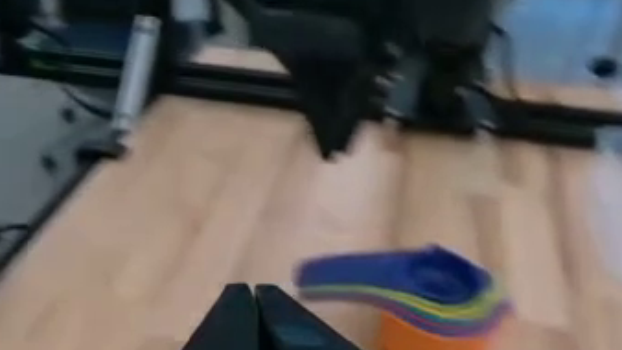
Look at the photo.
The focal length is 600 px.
Depth of the spot at pixel [361, 310] from the viewer? Use millimeters. -> Roughly 505 millimetres
Quick one: the spot at pixel [352, 210] or the spot at pixel [116, 4], which is farther out from the camera? -> The spot at pixel [116, 4]
Depth to the spot at pixel [13, 264], please. Use millimeters. -> Roughly 499 millimetres
The spot at pixel [87, 10] is further than the spot at pixel [370, 209] by how much? Use millimeters. -> Roughly 1585 millimetres
Compute the depth of the spot at pixel [181, 188] in camera coordinates. Use millimeters. -> Roughly 627 millimetres
What's the as-the-crow-flies distance from the spot at pixel [361, 310] to the spot at pixel [116, 4]? Use millimeters. -> Roughly 2007 millimetres
